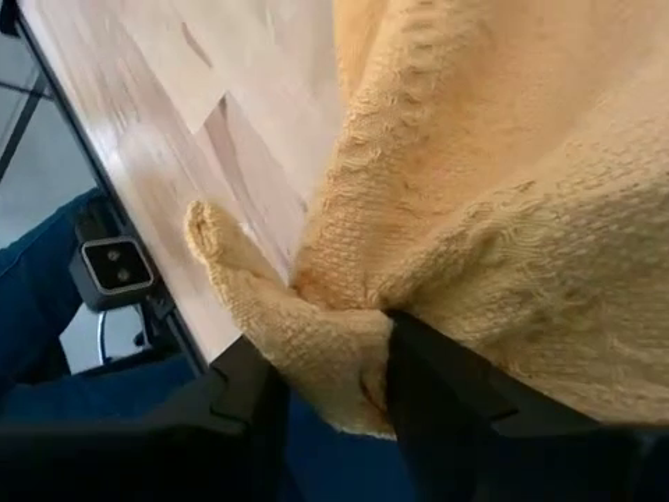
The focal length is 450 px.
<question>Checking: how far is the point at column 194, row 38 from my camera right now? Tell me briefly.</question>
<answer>296 mm.</answer>
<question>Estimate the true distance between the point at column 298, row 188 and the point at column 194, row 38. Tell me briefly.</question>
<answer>133 mm</answer>
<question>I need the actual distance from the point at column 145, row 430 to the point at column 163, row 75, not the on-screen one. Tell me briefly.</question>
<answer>I'd say 335 mm.</answer>
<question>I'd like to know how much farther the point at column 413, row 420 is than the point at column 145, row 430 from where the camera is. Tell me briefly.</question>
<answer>My estimate is 51 mm.</answer>
